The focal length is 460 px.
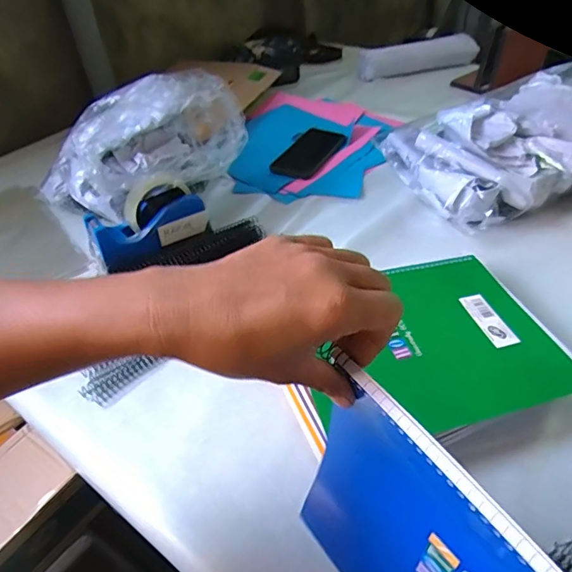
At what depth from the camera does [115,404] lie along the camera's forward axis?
0.480 meters

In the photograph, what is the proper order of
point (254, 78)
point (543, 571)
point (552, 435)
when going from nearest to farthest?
point (543, 571), point (552, 435), point (254, 78)

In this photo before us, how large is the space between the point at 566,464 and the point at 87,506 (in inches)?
27.86

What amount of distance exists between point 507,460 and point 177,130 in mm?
596

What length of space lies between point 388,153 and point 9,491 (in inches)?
28.23

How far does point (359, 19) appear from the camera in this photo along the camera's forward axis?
1888 mm

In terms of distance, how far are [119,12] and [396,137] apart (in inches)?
30.74

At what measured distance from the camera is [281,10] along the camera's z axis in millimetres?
1429

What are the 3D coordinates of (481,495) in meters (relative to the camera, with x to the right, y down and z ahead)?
(0.084, 0.090, 0.197)

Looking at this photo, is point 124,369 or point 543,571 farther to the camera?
point 124,369

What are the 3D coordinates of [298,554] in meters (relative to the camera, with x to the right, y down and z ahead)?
(0.010, 0.213, 0.361)

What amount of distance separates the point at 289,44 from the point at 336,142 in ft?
1.772

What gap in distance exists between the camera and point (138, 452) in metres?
0.441

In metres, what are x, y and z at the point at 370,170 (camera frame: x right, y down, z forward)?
(0.147, -0.201, 0.794)

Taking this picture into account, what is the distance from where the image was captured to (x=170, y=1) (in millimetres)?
1190

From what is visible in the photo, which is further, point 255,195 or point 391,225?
point 255,195

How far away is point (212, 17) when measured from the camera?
128.6 cm

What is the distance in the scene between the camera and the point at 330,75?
3.807 ft

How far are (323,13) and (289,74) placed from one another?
62.3 cm

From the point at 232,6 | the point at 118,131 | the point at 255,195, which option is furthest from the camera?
the point at 232,6

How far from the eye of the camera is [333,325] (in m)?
0.216

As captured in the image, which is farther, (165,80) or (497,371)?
(165,80)

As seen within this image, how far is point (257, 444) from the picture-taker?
43.0cm
